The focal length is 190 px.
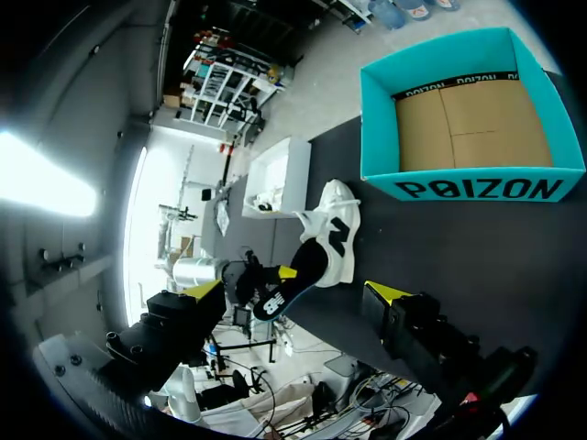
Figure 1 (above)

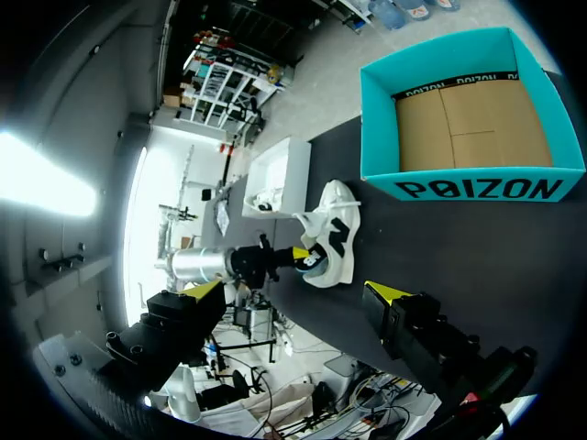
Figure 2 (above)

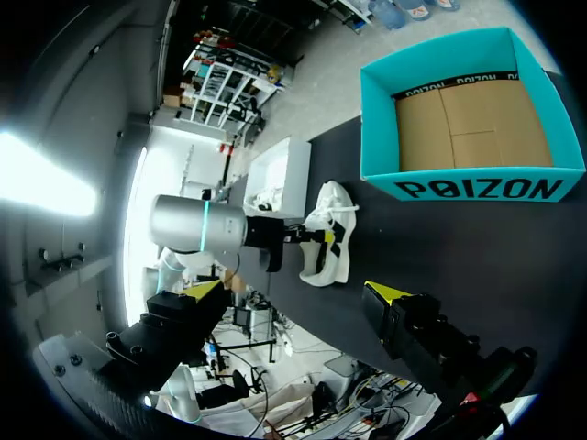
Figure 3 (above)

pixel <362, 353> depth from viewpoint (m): 0.4
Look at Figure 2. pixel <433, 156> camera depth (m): 0.3
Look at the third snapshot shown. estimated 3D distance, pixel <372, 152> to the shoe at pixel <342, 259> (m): 0.3
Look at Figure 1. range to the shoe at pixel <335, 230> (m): 0.5
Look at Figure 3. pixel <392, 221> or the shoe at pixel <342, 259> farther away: shoe at pixel <342, 259>
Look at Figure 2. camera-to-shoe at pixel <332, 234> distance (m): 0.5
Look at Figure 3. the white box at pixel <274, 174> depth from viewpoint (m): 0.9
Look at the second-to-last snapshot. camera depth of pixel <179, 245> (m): 4.0
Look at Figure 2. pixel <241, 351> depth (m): 2.7
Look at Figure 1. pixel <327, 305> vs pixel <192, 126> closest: pixel <327, 305>
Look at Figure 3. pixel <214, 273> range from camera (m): 4.8
